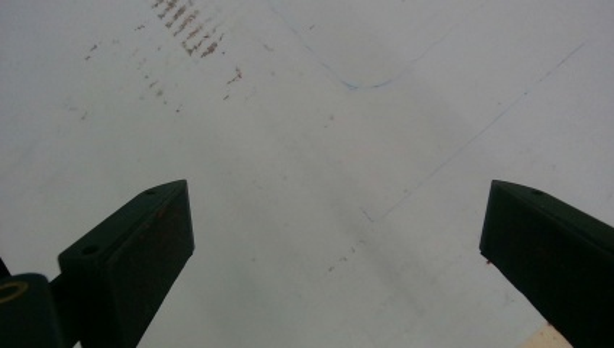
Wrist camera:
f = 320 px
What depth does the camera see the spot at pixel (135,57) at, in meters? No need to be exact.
0.26 meters
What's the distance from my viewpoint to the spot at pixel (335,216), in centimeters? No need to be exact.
23 centimeters
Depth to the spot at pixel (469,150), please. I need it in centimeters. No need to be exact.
22 centimeters
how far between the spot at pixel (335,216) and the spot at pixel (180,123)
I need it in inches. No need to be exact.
6 inches
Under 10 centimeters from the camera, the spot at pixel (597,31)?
no
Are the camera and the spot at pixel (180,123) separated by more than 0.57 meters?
no
